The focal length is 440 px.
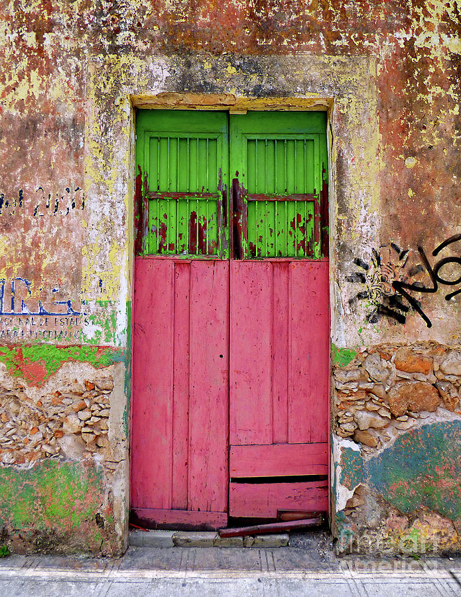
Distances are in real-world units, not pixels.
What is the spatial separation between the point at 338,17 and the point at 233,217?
1534 millimetres

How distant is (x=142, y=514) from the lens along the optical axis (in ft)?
10.4

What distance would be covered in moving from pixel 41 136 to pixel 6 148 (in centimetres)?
25

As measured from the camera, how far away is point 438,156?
3.05 meters

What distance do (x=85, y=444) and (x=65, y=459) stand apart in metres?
0.16

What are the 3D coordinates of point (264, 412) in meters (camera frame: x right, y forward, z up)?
(0.25, 3.19, -0.82)

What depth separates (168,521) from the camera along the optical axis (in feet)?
10.3

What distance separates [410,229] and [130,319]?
80.3 inches

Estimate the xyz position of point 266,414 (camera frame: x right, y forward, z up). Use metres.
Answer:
(0.26, 3.19, -0.84)

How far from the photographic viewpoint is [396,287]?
3037 mm

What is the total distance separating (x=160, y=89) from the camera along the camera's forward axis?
9.83 feet

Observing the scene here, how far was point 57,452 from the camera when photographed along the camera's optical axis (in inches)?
117

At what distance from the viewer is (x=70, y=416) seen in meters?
2.97

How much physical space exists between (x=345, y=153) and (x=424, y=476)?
7.43ft

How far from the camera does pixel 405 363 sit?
3018mm

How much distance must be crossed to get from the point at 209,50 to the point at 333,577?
11.6ft

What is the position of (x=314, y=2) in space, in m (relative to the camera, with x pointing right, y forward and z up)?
(0.58, 3.03, 2.03)

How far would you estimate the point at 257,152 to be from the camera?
322cm
